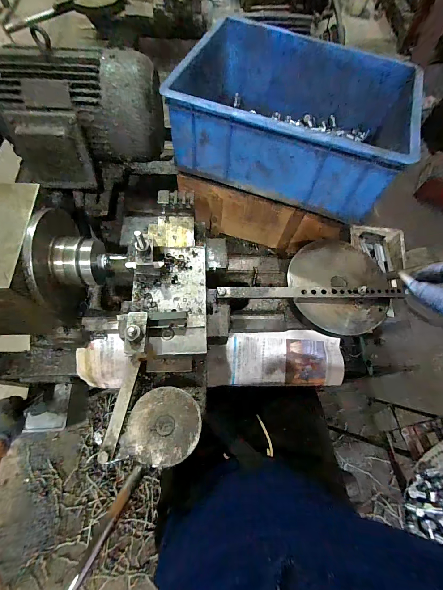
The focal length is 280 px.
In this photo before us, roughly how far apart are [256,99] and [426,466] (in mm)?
888

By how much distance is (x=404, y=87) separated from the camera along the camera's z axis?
54.2cm

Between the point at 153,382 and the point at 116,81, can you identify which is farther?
the point at 116,81

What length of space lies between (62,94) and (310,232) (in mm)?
535

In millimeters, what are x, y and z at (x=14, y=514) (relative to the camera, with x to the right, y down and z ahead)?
(-766, 812, 1019)

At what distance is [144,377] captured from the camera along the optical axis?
0.419 metres

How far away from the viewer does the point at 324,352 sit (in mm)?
570

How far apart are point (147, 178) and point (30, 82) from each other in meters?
0.786

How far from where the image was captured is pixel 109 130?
1.759 feet

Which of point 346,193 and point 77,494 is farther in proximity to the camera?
point 77,494

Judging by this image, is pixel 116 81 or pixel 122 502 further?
pixel 122 502

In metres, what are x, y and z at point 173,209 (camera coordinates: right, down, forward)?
(-0.091, -0.163, 0.525)

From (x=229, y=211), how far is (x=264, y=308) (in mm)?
235

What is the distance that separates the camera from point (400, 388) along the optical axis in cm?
133.1

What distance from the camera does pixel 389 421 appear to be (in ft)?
3.614

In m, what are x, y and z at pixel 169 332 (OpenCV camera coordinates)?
(-0.076, 0.054, 0.400)

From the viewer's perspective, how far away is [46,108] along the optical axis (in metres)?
0.498

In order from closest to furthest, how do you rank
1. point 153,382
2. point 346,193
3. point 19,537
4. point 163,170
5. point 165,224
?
point 153,382, point 346,193, point 165,224, point 163,170, point 19,537

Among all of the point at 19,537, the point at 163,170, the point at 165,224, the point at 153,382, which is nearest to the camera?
the point at 153,382

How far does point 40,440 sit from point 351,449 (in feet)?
4.221

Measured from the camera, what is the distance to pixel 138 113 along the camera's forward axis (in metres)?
0.517

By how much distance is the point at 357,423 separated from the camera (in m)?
1.170

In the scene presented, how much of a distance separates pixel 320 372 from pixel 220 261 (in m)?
0.304
